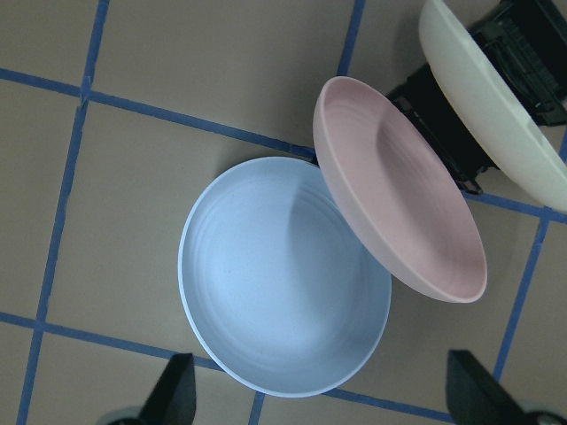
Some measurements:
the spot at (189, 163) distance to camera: 40.9 centimeters
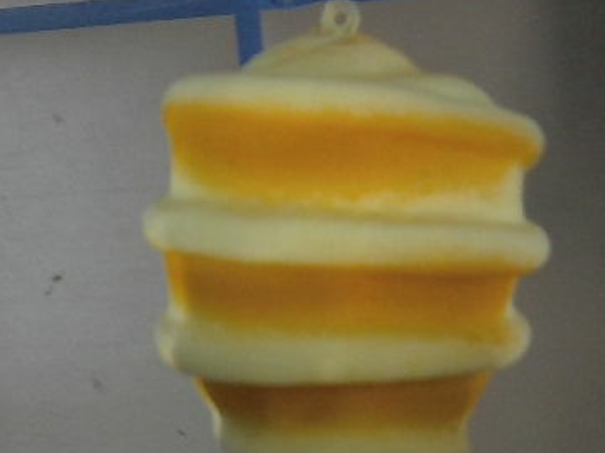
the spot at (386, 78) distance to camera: 11.0 centimeters
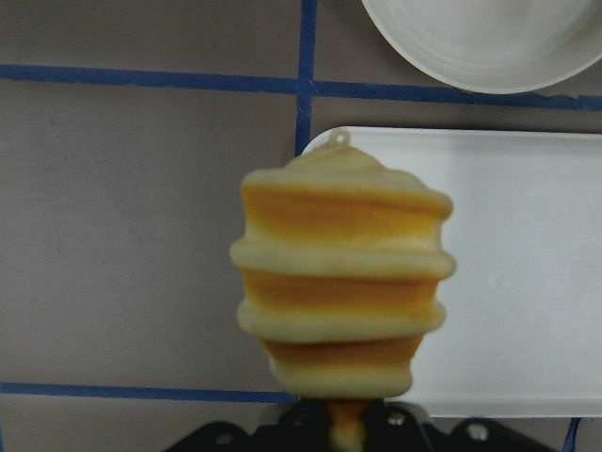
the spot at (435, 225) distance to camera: 11.9 centimeters
